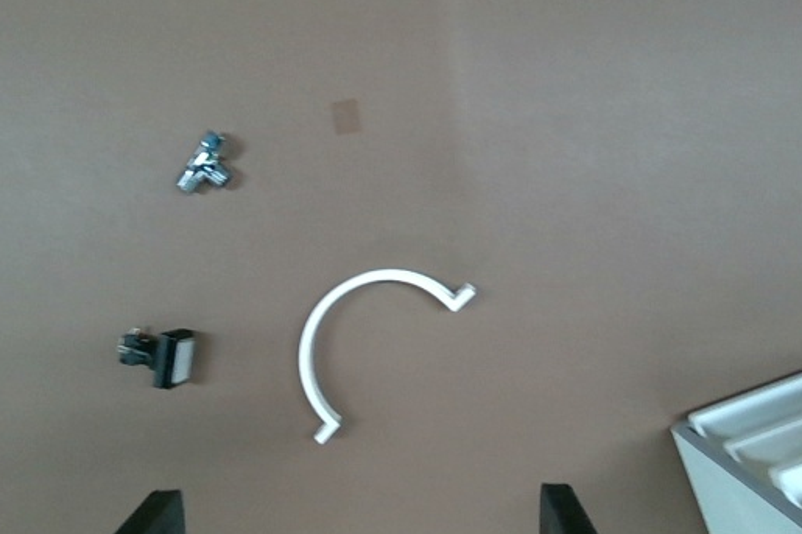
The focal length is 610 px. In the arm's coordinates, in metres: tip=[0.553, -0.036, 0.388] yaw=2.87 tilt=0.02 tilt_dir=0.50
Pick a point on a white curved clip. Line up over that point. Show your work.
White curved clip: pixel (452, 299)
Spot straight below the gripper: (397, 297)
Offset right in the picture ≈ 0.049 m
Offset up in the picture ≈ -0.001 m
Picture right, in the arm's axes = (cos(yaw), sin(yaw)) = (cos(2.87), sin(2.87)) = (-0.963, 0.268)
Picture up, in the arm's axes = (-sin(yaw), cos(yaw)) = (-0.268, -0.963)
Move = offset right * picture right + offset up * picture up = 0.049 * (-0.963, 0.268) + (-0.001) * (-0.268, -0.963) = (-0.047, 0.014) m
Target = tip + move = (0.553, -0.036) + (-0.047, 0.014) = (0.506, -0.022) m
Length of the move = sqrt((-0.047)^2 + 0.014^2) = 0.049 m
Lined up to begin with (within 0.02 m)? 0.049 >= 0.02, so no
